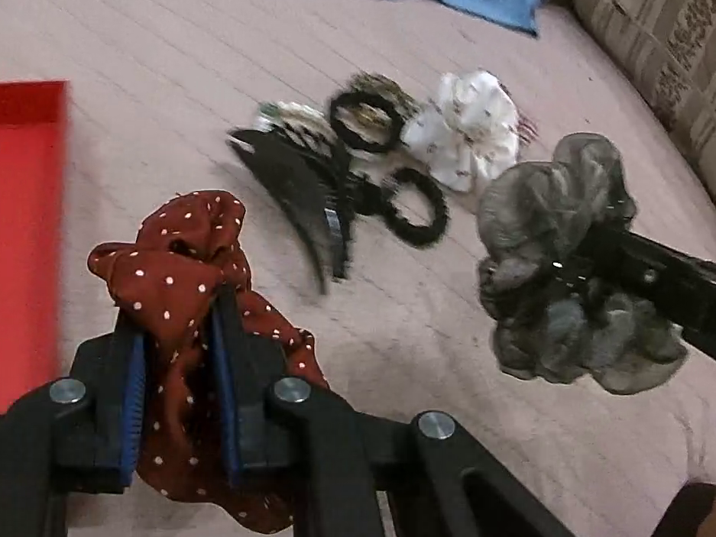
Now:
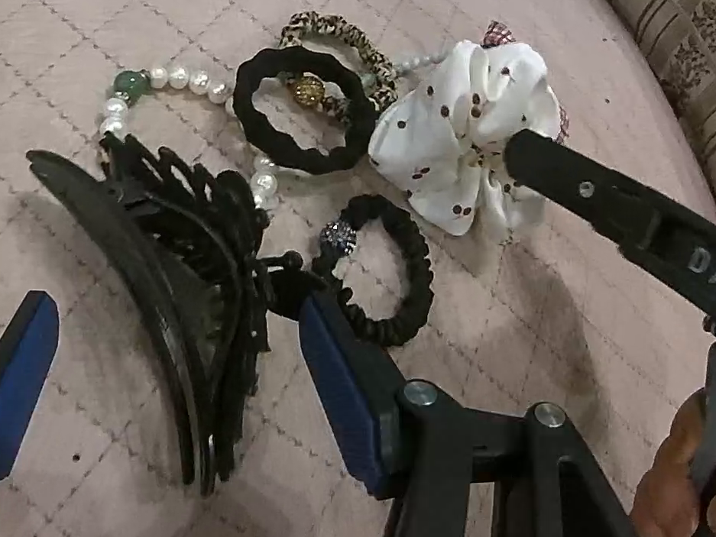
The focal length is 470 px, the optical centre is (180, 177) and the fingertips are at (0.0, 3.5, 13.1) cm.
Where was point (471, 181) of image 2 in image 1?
[465, 156]
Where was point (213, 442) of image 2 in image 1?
[334, 270]
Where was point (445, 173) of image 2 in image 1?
[449, 155]
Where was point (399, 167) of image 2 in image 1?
[419, 146]
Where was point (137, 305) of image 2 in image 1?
[287, 213]
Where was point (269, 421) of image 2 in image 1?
[360, 273]
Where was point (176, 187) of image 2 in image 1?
[306, 150]
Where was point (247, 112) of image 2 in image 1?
[333, 122]
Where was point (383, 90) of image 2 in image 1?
[409, 112]
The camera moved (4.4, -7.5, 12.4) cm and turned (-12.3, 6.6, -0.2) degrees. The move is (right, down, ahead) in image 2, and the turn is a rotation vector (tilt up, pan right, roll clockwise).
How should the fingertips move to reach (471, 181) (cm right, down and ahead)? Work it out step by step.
Match in image 1: (465, 156)
Lens distortion: significant, but it mostly cancels in the depth
With the camera's turn undone = (465, 156) rotated by (12.3, -6.6, 0.2) degrees = (403, 58)
Shift in y = 58 - 181 = -123 px
Pixels from centre = 58 - 177 = -119 px
Depth = (focal length × move down - pixels from centre × move ahead) / shift = (470 × (-7.5) - (-119) × 12.4) / (-123) = (-3525 - (-1475.6)) / (-123) = -2049.4 / (-123) = 16.7 cm
Right of the camera ≈ 12.0 cm
Down from the camera ≈ 0.2 cm
Offset = (right, down, depth) - fingertips = (12.0, 0.2, 16.7) - (0.0, 3.5, 13.1) = (12.0, -3.3, 3.6) cm
Between the fingers? no
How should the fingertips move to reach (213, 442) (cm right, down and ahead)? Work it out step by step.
Match in image 1: (334, 270)
Lens distortion: too large to triangulate
Depth by eye ≈ 11.5 cm
Right of the camera ≈ 0.9 cm
Down from the camera ≈ 7.4 cm
Offset = (right, down, depth) - fingertips = (0.9, 7.4, 11.5) - (0.0, 3.5, 13.1) = (0.9, 3.9, -1.6) cm
Between the fingers? no
